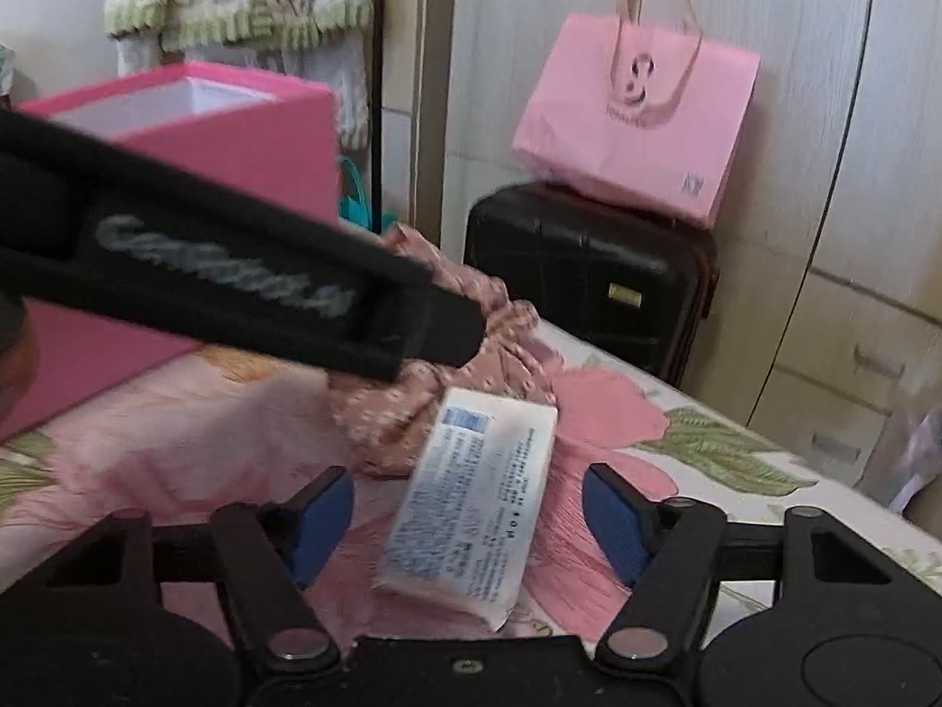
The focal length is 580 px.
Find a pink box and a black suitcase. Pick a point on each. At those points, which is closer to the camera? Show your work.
Pink box: pixel (253, 132), depth ≈ 23.3 cm
Black suitcase: pixel (627, 282), depth ≈ 75.0 cm
Compare the depths: 23.3 < 75.0
Answer: pink box
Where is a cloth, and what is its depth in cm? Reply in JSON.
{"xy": [387, 421], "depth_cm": 20.7}
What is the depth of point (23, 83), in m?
1.087
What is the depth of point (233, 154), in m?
0.230
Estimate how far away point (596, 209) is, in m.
0.813
